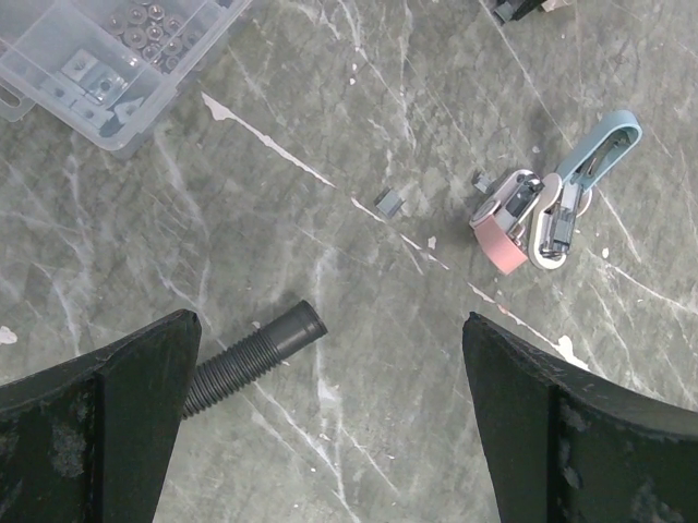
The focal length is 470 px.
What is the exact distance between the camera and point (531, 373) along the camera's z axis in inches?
3.68

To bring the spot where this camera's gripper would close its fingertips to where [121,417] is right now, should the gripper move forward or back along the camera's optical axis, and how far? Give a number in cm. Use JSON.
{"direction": "back", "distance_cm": 5.1}

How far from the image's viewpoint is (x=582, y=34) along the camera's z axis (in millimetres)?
372

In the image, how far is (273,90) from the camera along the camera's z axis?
306 millimetres

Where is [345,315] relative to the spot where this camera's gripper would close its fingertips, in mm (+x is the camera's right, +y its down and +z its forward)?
(4, 16, 154)

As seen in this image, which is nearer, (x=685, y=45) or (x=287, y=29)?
(x=287, y=29)

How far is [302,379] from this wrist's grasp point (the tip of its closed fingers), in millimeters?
155

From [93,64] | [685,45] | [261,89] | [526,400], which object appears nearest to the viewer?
[526,400]

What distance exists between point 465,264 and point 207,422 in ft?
0.641

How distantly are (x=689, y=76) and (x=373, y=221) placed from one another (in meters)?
0.311

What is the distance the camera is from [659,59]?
1.275ft

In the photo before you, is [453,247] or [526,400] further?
[453,247]

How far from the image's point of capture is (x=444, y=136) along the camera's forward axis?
333mm

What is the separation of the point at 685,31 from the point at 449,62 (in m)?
0.228

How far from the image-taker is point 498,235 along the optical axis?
0.266 m

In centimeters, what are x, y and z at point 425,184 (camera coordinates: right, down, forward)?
(5.3, -5.3, 32.6)

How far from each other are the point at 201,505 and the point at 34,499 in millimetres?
228

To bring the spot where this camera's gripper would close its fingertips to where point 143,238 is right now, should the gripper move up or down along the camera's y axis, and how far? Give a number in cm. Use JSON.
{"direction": "up", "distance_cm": 3.2}

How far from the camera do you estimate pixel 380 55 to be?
1.073ft

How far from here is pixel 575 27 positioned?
1.216 ft

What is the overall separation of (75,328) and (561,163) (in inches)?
12.90

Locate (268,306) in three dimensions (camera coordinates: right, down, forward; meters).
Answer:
(-0.050, 0.028, 0.292)

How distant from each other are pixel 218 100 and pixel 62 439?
25.7 centimetres

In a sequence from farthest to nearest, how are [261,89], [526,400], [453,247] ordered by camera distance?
[453,247], [261,89], [526,400]

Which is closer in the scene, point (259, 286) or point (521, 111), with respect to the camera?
point (259, 286)

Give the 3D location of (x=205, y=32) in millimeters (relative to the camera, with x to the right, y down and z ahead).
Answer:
(-80, -127, 260)

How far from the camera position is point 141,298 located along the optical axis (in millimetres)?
274
